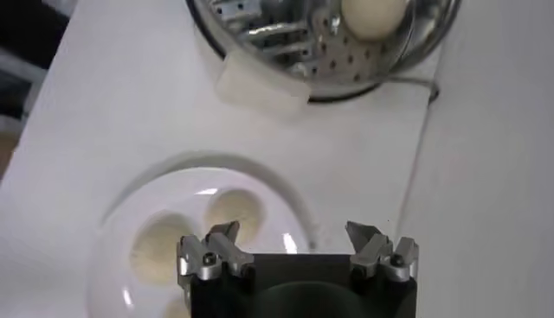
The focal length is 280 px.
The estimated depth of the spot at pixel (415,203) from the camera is 48.3 centimetres.
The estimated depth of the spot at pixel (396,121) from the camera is 48.5 centimetres.
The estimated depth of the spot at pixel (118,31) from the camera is 40.4 centimetres.
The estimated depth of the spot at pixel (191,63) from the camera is 42.1 centimetres.
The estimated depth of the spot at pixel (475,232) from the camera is 36.9 centimetres.
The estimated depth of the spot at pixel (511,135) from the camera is 36.1 centimetres.
